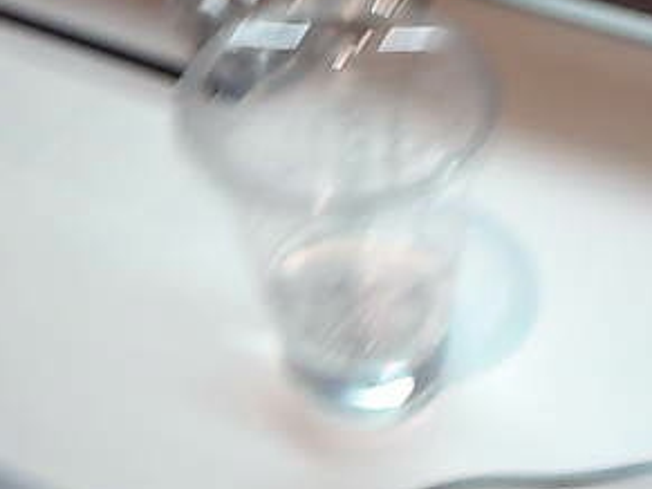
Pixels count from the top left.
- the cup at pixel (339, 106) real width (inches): 3.0
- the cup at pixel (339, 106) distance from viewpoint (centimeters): 29.7
